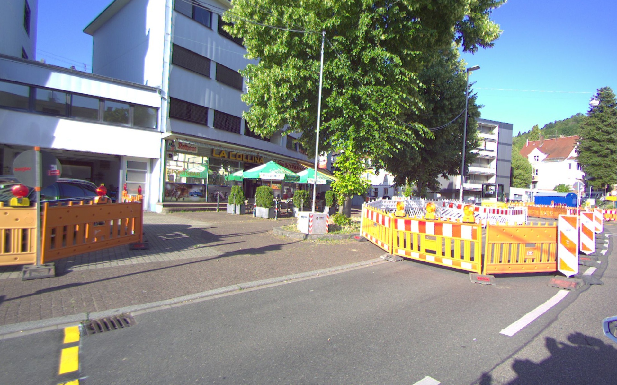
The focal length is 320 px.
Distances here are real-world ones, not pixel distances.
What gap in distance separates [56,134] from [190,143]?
17.7 feet

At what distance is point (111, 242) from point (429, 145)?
55.7ft

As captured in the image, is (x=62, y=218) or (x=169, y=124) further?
(x=169, y=124)

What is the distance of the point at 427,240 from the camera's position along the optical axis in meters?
10.3

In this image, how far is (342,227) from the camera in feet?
34.9

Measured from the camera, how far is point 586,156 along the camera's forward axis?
64.6m

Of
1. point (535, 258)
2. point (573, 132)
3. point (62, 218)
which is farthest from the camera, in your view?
point (573, 132)

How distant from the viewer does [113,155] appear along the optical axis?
18.0 m

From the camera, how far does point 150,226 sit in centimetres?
1045

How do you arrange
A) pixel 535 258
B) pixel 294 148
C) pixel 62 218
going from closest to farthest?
pixel 62 218
pixel 535 258
pixel 294 148

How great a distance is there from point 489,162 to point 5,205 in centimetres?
6011

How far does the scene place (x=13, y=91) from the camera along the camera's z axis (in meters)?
16.5

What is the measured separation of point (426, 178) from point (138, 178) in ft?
61.3

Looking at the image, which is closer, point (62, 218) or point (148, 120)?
point (62, 218)

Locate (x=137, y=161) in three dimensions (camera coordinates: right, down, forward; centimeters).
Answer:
(-950, -177, 1731)

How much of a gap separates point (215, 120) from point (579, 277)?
17.3 metres

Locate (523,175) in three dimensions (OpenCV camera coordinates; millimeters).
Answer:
(45607, -4037, 67695)

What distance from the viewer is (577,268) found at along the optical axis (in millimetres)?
7243

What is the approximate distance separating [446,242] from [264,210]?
26.5 feet

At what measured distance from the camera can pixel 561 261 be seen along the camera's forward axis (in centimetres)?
682

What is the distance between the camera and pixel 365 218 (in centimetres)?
948

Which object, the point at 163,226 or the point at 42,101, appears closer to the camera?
the point at 163,226

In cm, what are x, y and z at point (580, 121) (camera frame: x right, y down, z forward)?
(5713, -1487, 6703)
